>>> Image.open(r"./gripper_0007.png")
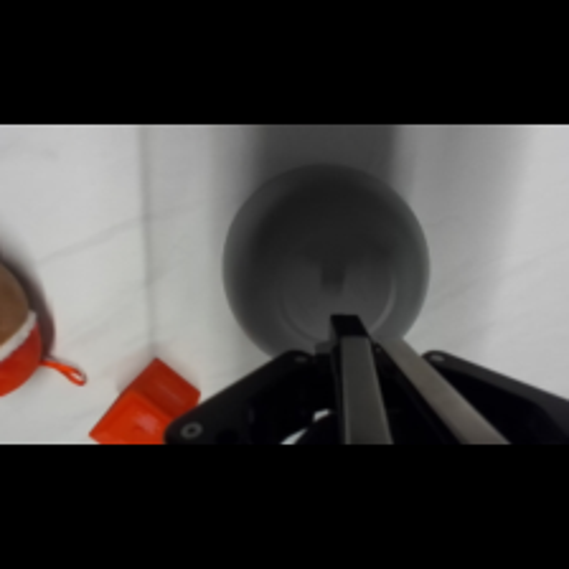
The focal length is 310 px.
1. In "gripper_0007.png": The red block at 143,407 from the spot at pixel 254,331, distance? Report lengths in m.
roughly 0.112 m
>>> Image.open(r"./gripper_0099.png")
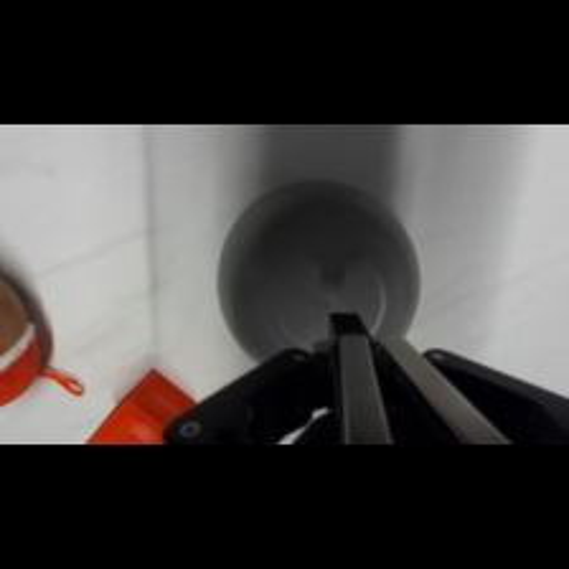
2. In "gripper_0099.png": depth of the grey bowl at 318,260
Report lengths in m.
roughly 0.213 m
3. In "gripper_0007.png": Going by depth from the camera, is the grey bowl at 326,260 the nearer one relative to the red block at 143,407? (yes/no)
yes
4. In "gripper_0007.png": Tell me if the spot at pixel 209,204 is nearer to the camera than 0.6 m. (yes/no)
yes
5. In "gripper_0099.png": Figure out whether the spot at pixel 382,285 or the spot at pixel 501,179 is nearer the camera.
the spot at pixel 382,285
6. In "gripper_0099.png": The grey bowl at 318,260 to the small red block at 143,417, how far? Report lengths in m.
roughly 0.192 m
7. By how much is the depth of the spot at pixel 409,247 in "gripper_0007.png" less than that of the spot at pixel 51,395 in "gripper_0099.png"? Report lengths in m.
0.071 m
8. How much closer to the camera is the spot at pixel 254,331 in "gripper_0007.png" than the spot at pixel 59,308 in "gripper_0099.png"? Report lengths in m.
0.041 m
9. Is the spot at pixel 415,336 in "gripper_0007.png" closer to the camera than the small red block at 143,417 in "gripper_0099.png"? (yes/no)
no
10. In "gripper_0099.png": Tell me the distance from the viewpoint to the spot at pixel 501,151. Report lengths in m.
roughly 0.260 m
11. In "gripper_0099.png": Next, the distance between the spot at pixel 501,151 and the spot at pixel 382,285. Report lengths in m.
roughly 0.165 m
